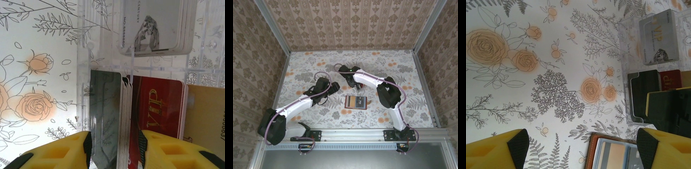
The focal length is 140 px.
Q1. To point the jaws dead-on at the card holder at 613,154, how much should they move horizontally and vertically in the gripper's own frame? No need to be exact.
A1. right by 53 mm, then down by 124 mm

Q2. Could you estimate how far the card holder at 613,154 is from the camera? No need to be exact.
A2. 218 mm

